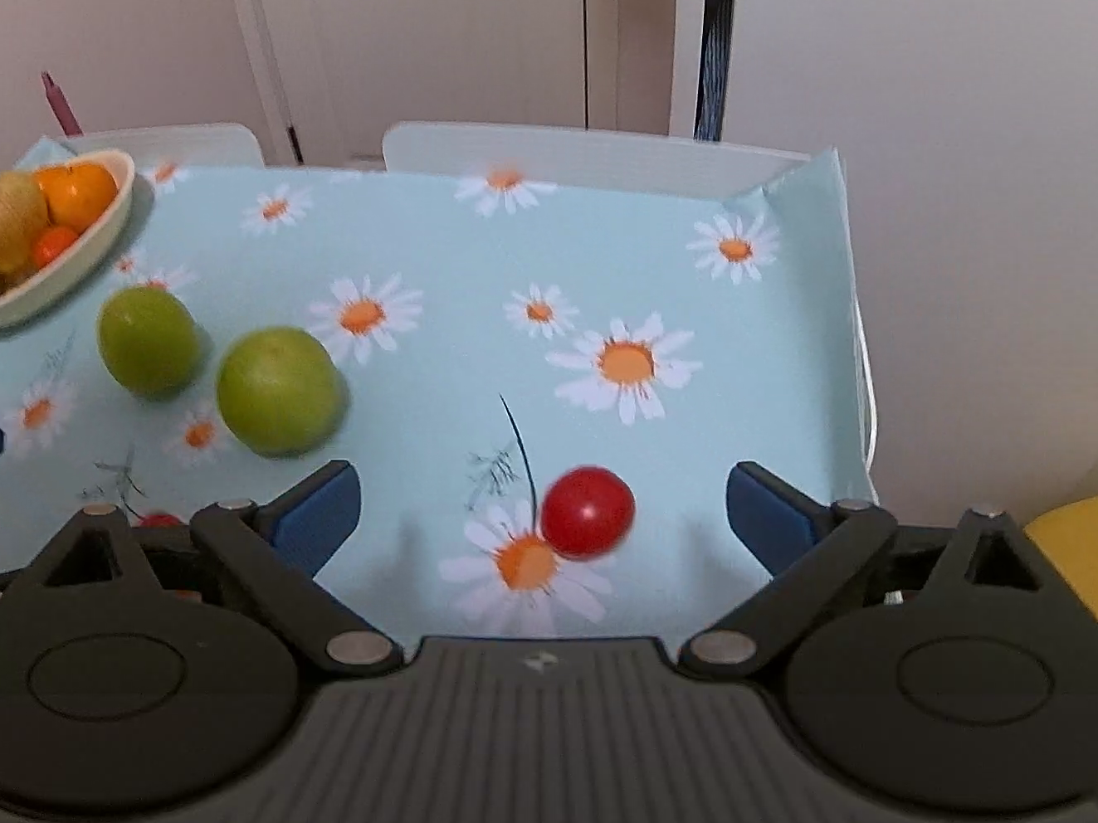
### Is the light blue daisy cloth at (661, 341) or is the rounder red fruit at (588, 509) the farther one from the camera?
The light blue daisy cloth is further.

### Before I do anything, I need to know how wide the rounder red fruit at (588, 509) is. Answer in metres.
About 0.034m.

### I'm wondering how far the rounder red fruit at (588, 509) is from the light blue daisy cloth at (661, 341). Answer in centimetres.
About 10.8cm.

